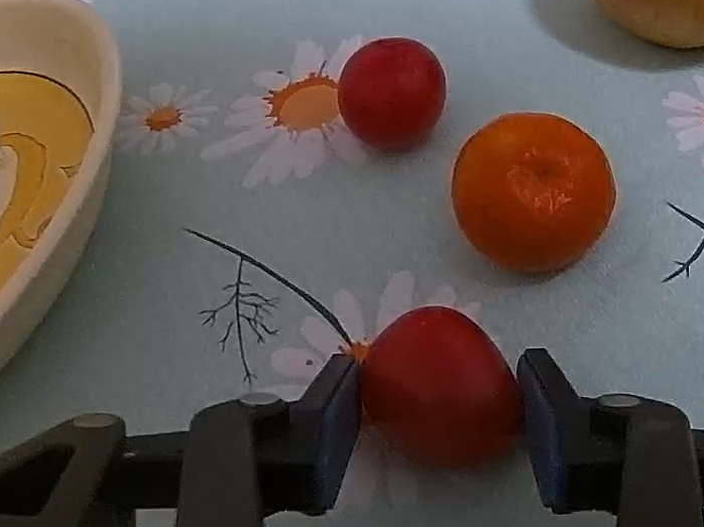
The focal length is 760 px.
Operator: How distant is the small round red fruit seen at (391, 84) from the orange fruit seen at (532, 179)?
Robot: Around 5.7 cm, point to point.
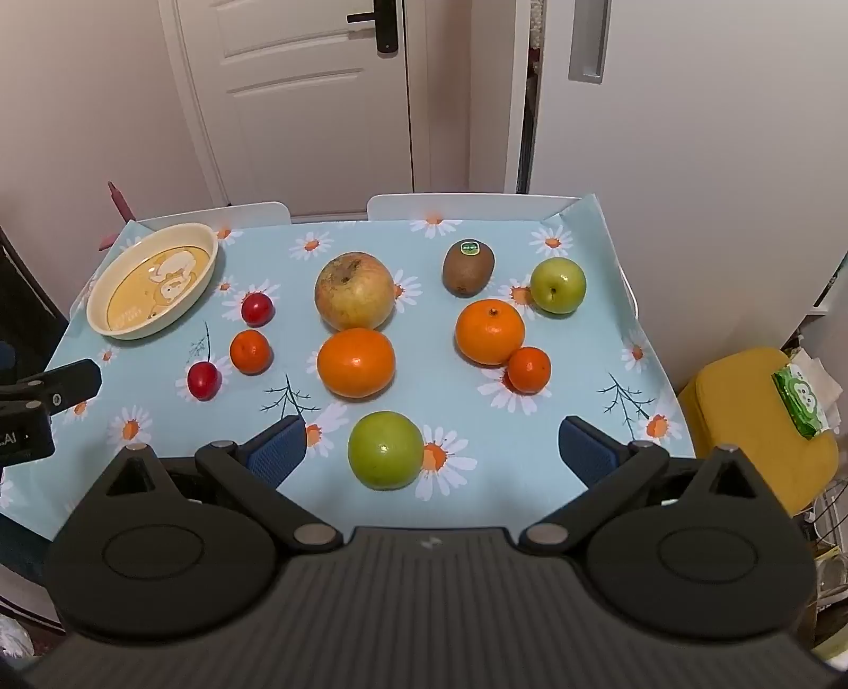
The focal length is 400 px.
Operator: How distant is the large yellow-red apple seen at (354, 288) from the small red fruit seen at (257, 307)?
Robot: Around 11.4 cm, point to point.
